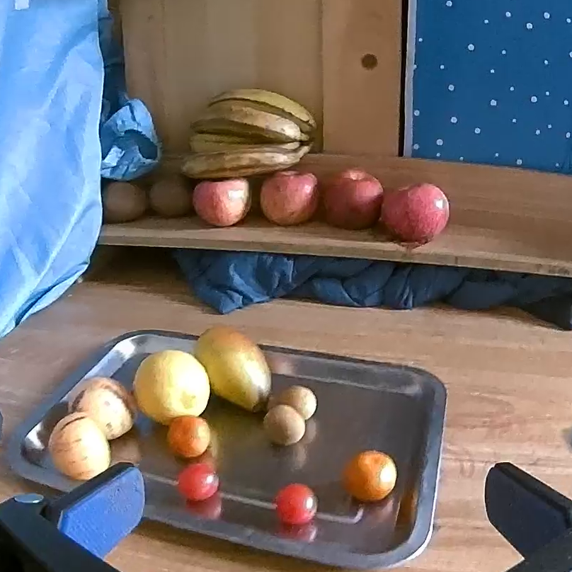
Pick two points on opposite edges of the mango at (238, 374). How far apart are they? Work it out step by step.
Physical size ≈ 7.4 cm
Edge pixels: (215, 326), (256, 411)
Apparent size = sqrt((256 - 215)^2 + (411 - 326)^2) = 94 px
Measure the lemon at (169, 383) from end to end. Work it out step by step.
Physical size ≈ 5.2 cm
Edge pixels: (160, 351), (180, 418)
Apparent size = sqrt((180 - 160)^2 + (418 - 351)^2) = 70 px
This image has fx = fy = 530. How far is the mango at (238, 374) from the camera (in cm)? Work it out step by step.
Distance from the camera = focal length * physical size / apparent size = 530 * 7.4 / 94 = 41.7 cm
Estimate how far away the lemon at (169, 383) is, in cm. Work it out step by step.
Distance from the camera = focal length * physical size / apparent size = 530 * 5.2 / 70 = 39.4 cm
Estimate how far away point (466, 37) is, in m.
0.493
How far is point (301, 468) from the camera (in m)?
0.359
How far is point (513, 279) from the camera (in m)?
0.529
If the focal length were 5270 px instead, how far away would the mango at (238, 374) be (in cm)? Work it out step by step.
Distance from the camera = focal length * physical size / apparent size = 5270 * 7.4 / 94 = 414.9 cm
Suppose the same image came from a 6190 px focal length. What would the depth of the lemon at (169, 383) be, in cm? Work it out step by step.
Distance from the camera = focal length * physical size / apparent size = 6190 * 5.2 / 70 = 459.8 cm
